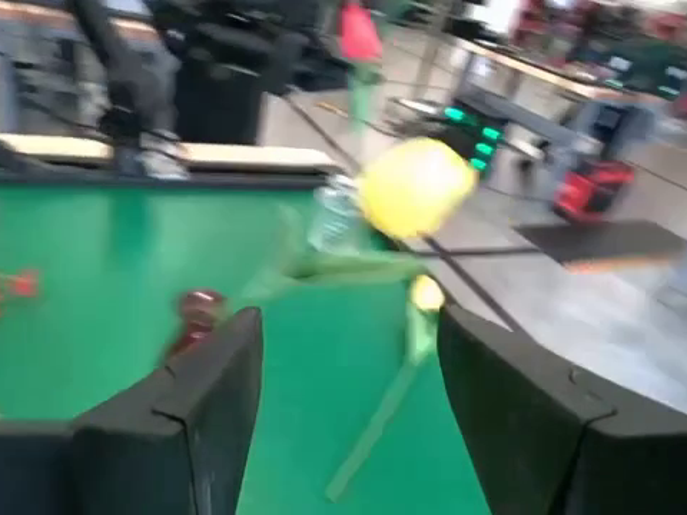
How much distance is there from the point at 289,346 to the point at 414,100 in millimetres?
4515

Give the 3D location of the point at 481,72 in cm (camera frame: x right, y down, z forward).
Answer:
(109.4, -148.4, 381.3)

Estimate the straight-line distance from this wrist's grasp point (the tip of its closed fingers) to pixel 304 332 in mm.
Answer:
415

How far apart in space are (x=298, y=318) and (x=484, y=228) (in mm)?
2675

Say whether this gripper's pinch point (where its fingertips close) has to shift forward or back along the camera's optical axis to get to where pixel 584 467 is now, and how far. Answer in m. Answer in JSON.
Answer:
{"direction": "back", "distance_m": 0.046}

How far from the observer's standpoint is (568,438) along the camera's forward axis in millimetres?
66

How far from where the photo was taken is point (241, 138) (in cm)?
270.8

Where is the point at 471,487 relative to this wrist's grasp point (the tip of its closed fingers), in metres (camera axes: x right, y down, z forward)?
(0.109, 0.179, 0.300)

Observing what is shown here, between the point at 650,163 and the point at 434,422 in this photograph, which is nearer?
the point at 434,422

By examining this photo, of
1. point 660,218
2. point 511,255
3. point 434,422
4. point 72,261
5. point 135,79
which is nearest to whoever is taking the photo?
point 434,422

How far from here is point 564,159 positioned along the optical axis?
11.246 ft

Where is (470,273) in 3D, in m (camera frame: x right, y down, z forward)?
(0.660, 0.086, 2.524)

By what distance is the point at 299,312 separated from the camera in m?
0.546

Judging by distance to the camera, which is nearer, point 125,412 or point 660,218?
point 125,412

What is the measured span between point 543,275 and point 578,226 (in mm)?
939

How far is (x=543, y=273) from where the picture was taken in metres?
2.728

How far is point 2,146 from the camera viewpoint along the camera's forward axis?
0.591 m

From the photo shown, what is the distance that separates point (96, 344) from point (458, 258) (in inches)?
93.21

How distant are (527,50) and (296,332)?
380.5cm

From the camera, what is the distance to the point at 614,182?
3486 millimetres

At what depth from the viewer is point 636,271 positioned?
10.011 feet

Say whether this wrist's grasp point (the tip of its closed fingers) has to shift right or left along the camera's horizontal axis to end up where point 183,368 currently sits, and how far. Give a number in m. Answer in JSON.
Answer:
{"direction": "left", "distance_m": 0.026}

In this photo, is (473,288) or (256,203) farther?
(473,288)

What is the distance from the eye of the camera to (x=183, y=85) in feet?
8.274

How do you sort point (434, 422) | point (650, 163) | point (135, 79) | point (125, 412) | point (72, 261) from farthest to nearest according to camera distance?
1. point (650, 163)
2. point (135, 79)
3. point (72, 261)
4. point (434, 422)
5. point (125, 412)

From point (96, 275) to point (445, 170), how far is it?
45.5 centimetres

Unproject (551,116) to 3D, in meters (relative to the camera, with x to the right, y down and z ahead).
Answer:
(1.535, -1.048, 3.587)
